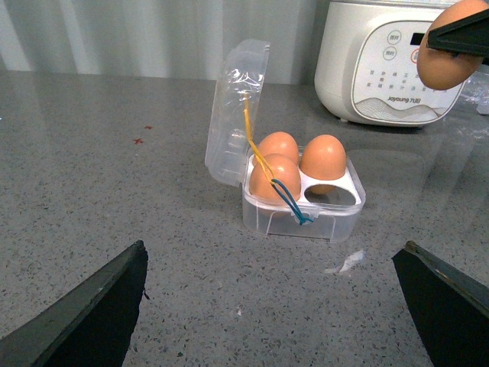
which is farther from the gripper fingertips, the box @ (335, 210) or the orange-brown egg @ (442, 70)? orange-brown egg
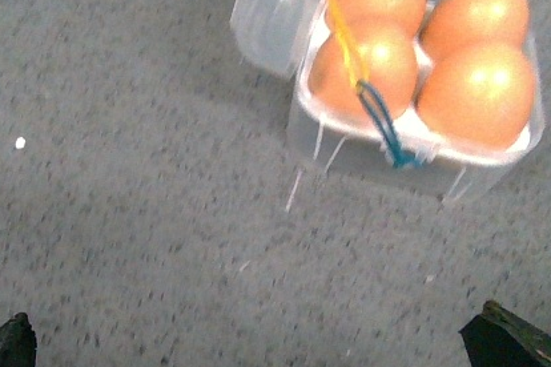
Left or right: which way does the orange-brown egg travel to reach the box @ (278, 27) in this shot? left
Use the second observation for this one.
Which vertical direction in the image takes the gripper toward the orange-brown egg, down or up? up
